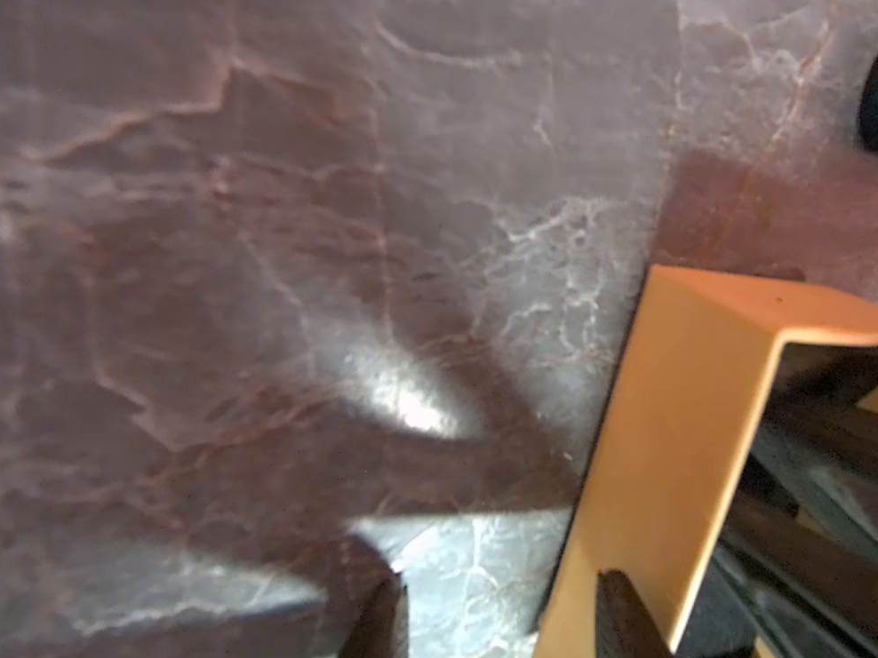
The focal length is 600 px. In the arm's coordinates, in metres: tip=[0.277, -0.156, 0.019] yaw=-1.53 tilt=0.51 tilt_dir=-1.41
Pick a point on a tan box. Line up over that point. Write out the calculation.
Tan box: pixel (660, 438)
Spot straight below the gripper: (478, 563)
Error right in the image ≈ 0.025 m
Error up in the image ≈ 0.025 m
Image right, in the arm's axes = (cos(yaw), sin(yaw)) = (cos(-1.53), sin(-1.53)) = (0.041, -0.999)
Image up, in the arm's axes = (-sin(yaw), cos(yaw)) = (0.999, 0.041)
Move = error right × image right + error up × image up = 0.025 × (0.041, -0.999) + 0.025 × (0.999, 0.041) = (0.026, -0.024) m
New position = tip + move = (0.277, -0.156) + (0.026, -0.024) = (0.303, -0.180) m
Distance to move = √(0.026² + (-0.024)²) = 0.035 m
Lined up before the move (within 0.02 m)? 0.035 ≥ 0.02, so no
